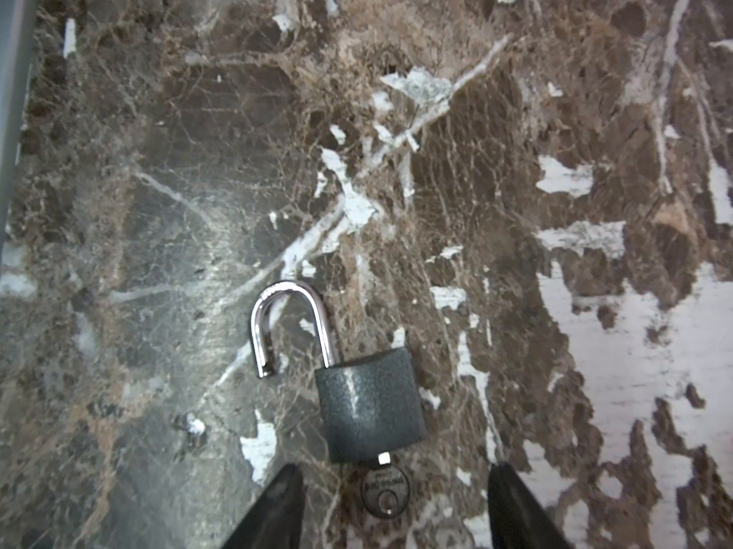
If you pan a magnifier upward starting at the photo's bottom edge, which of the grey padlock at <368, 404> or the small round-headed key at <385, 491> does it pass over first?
the small round-headed key
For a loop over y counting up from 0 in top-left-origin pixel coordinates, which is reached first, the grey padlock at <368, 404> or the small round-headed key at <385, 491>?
the grey padlock
